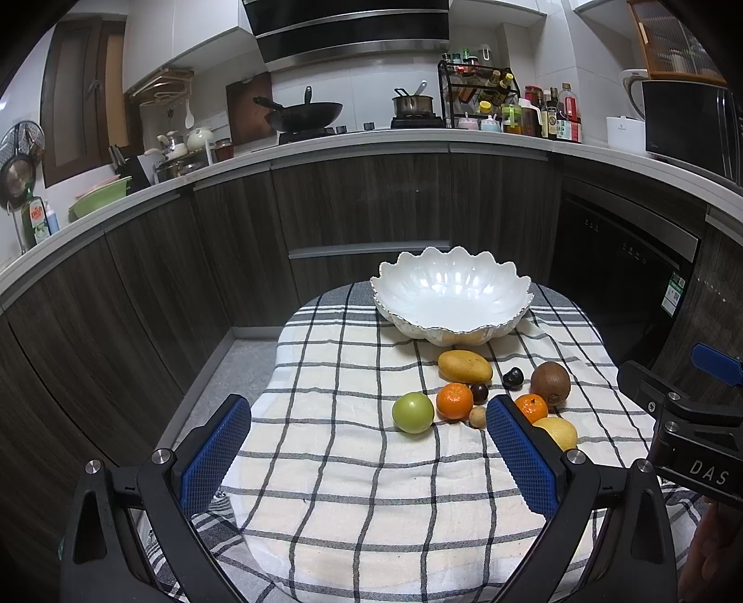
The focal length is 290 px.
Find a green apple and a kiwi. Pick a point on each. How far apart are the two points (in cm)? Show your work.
Green apple: pixel (413, 409), depth ~ 29.5 cm
Kiwi: pixel (550, 380), depth ~ 29.3 cm
Offset in the image plane ~ 17.6 cm
Depth offset = 29.5 - 29.3 = 0.2 cm
Straight-line distance = sqrt(offset in the image plane**2 + depth offset**2) = sqrt(17.6**2 + 0.2**2) = 17.6 cm
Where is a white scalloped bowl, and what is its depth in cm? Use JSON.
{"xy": [442, 298], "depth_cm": 54.3}
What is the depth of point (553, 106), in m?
0.688
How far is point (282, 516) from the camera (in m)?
0.231
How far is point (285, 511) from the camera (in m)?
0.235
